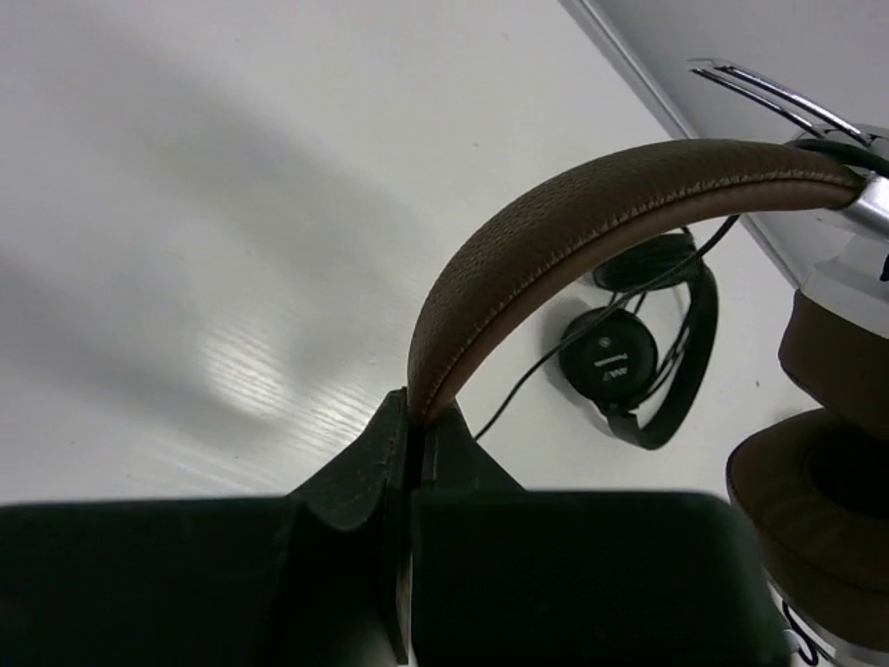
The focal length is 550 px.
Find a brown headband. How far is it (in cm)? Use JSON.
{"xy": [625, 198], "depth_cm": 10.1}
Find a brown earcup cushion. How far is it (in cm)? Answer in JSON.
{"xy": [803, 478], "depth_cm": 15.6}
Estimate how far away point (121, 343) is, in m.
0.252
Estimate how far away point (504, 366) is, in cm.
38.3
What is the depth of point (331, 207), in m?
0.306
